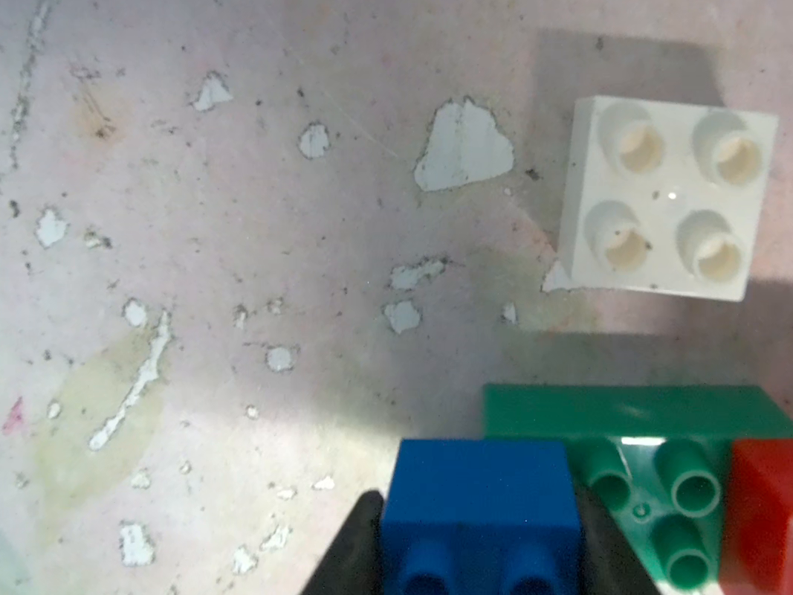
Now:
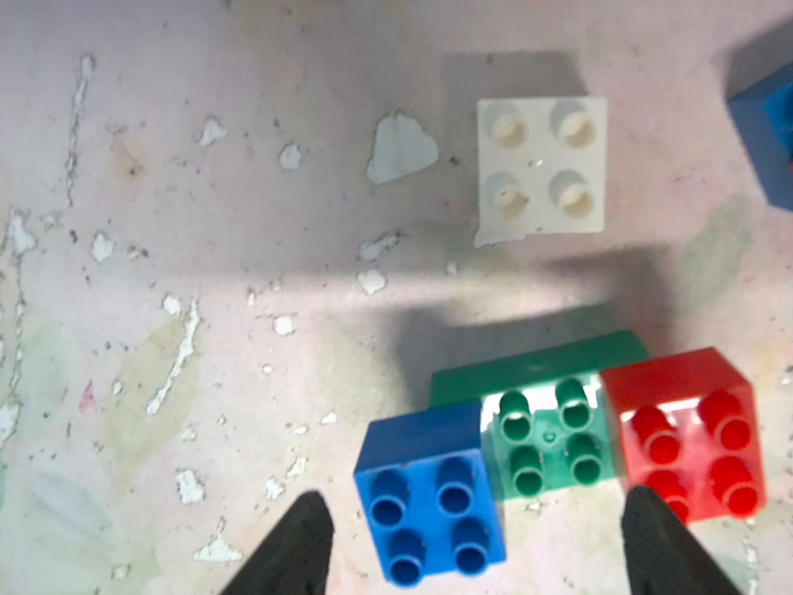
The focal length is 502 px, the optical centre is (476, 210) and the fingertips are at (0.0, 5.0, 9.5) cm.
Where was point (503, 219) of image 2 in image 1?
[609, 267]
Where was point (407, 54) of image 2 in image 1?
[489, 22]
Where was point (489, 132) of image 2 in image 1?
[605, 143]
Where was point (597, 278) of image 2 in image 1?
[699, 350]
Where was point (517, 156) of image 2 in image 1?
[641, 182]
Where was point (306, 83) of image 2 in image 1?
[347, 44]
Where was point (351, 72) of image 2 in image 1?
[409, 36]
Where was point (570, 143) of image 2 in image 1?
[720, 175]
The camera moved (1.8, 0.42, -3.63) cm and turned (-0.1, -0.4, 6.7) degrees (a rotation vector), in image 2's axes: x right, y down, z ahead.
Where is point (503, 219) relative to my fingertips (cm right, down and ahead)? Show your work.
In image 1: (609, 267)
Lens distortion: small
Corrected for the turn = (609, 267) rotated by (0.1, 0.4, -6.7) degrees = (618, 250)
Disparity in x = 618 - 503 = 115 px
Pixels from centre = 618 - 476 = 142 px
Depth = (focal length × move right - pixels from centre × move ahead) / disparity = (502 × 1.8 - 142 × (-3.63)) / 115 = (903.6 - (-515.46)) / 115 = 1419.06 / 115 = 12.3 cm
Right of the camera = (x - centre x) × depth / focal length = (503 - 476) × 12.3 / 502 = 0.7 cm
Down from the camera = (y - centre y) × depth / focal length = (219 - 210) × 12.3 / 502 = 0.2 cm
From the fingertips = (right, down, depth) - fingertips = (0.7, 0.2, 12.3) - (0.0, 5.0, 9.5) = (0.7, -4.8, 2.8) cm
Would the fingertips close on that exact spot? no
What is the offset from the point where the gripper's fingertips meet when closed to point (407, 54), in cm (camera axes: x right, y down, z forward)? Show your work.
In image 1: (489, 22)
Lens distortion: small
Corrected for the turn = (489, 22) rotated by (0.1, 0.4, -6.7) degrees = (470, 21)
Disparity in x = 470 - 407 = 63 px
Pixels from centre = 470 - 476 = -6 px
Depth = (focal length × move right - pixels from centre × move ahead) / disparity = (502 × 1.8 - (-6) × (-3.63)) / 63 = (903.6 - 21.78) / 63 = 881.82 / 63 = 14.0 cm
Right of the camera ≈ -1.9 cm
Down from the camera ≈ -4.1 cm
From the fingertips = (right, down, depth) - fingertips = (-1.9, -4.1, 14.0) - (0.0, 5.0, 9.5) = (-1.9, -9.1, 4.5) cm
Would the fingertips close on that exact spot? no
